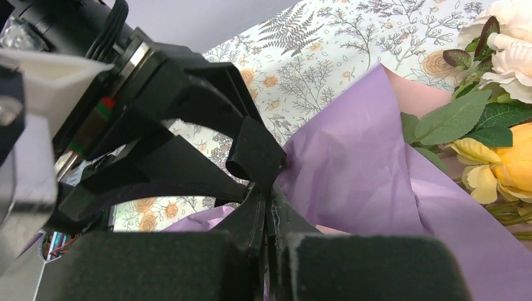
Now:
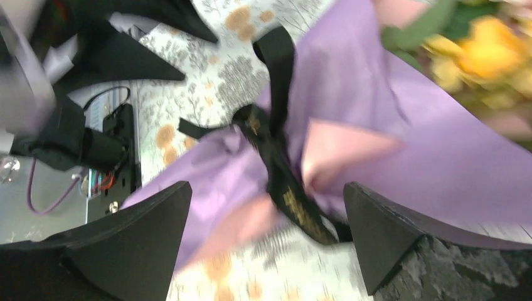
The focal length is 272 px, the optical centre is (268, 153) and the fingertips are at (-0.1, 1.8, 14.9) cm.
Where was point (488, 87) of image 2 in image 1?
[531, 203]
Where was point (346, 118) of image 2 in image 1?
[357, 219]
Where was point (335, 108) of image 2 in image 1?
[344, 206]
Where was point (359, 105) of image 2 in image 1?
[374, 208]
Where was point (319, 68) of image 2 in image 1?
[329, 157]
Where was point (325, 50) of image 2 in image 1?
[338, 137]
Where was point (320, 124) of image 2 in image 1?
[325, 227]
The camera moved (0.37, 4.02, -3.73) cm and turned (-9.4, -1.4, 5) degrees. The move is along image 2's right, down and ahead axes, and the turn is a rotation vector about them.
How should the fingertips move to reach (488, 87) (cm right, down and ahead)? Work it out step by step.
Match in image 1: (531, 203)
Lens distortion: small
Without the rotation = (531, 203) rotated by (9.4, 1.4, -5) degrees = (543, 135)
Shift in x = 543 - 488 = 55 px
Pixels from centre = 543 - 268 = 275 px
Depth = (focal length * move right - pixels from centre * move ahead) / shift = (272 * 0.37 - 275 * (-3.73)) / 55 = (100.64 - (-1025.75)) / 55 = 1126.39 / 55 = 20.5 cm
Right of the camera: about 16.8 cm
Down from the camera: about -5.1 cm
Offset = (right, down, depth) - fingertips = (16.8, -5.1, 20.5) - (-0.1, 1.8, 14.9) = (16.9, -6.9, 5.6) cm
Between the fingers? no
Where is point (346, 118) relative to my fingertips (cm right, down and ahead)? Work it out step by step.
Match in image 1: (357, 219)
Lens distortion: small
Without the rotation = (357, 219) rotated by (9.4, 1.4, -5) degrees = (366, 165)
Shift in y = 165 - 118 = 47 px
Pixels from centre = 165 - 153 = 12 px
Depth = (focal length * move down - pixels from centre * move ahead) / shift = (272 * 4.02 - 12 * (-3.73)) / 47 = (1093.44 - (-44.76)) / 47 = 1138.2 / 47 = 24.2 cm
Right of the camera = (x - centre x) * depth / focal length = (346 - 268) * 24.2 / 272 = 6.9 cm
Down from the camera = (y - centre y) * depth / focal length = (118 - 153) * 24.2 / 272 = -3.1 cm
Offset = (right, down, depth) - fingertips = (6.9, -3.1, 24.2) - (-0.1, 1.8, 14.9) = (7.0, -4.9, 9.3) cm
Between the fingers? no
